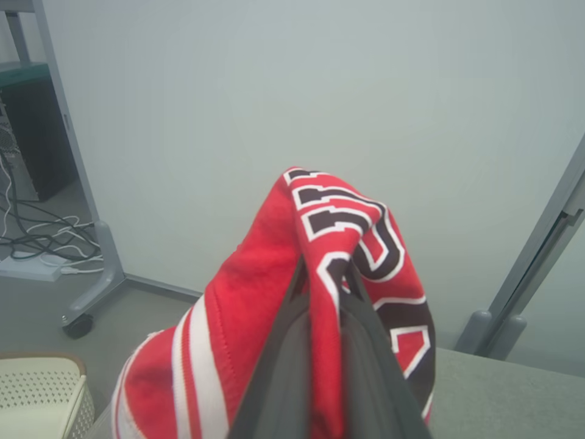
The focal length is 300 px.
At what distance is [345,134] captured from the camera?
50.6 centimetres

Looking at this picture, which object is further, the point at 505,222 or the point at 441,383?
the point at 505,222

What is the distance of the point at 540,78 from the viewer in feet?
1.234

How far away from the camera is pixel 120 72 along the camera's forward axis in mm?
595

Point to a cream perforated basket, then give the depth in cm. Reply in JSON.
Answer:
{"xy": [7, 390], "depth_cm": 59.9}

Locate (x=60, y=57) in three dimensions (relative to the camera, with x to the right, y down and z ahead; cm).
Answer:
(-44.5, -31.1, 62.3)

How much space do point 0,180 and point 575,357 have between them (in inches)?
74.43

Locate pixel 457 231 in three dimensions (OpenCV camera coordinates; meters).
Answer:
(0.301, 0.021, 0.517)

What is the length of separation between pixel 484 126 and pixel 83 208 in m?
1.472

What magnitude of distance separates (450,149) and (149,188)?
624mm

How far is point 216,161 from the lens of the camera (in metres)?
0.616

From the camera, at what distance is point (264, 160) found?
58.0 centimetres

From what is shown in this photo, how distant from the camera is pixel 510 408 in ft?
0.935

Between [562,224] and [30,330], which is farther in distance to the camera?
[30,330]

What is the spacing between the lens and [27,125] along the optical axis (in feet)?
4.301

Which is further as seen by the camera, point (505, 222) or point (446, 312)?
point (446, 312)

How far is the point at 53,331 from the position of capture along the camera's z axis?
2.609 feet

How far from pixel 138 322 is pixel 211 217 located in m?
0.377
